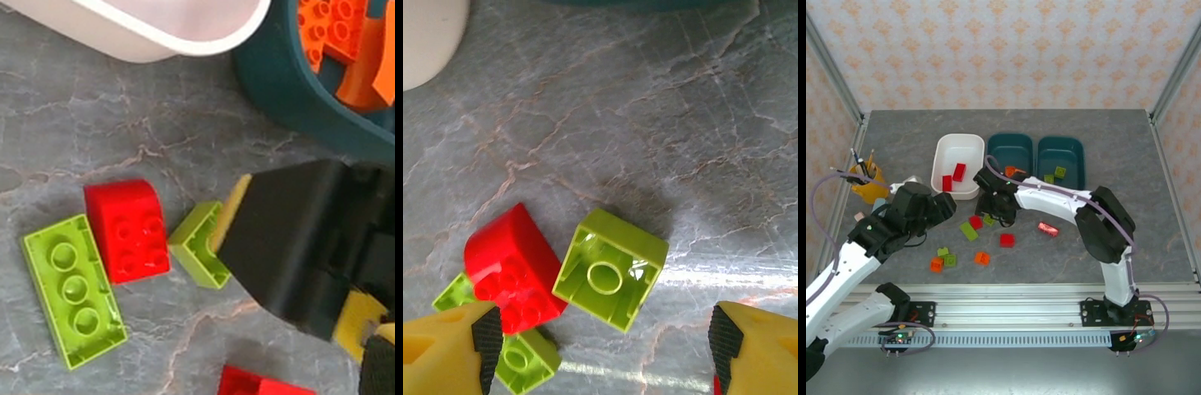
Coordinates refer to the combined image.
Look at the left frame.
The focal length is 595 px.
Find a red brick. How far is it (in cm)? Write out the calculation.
Position in the image: (127, 229)
Endpoints: (119, 181), (138, 280)
Size in pixels = √((138 - 119)² + (280 - 181)²) = 101 px
True size ≈ 4.9 cm
Distance = focal length · true size / size in pixels = 595 · 4.9 / 101 = 28.9 cm
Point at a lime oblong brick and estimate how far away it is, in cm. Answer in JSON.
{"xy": [74, 291], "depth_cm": 27.8}
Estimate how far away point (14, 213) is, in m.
0.277
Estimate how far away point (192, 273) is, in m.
0.308
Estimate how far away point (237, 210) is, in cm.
23.4
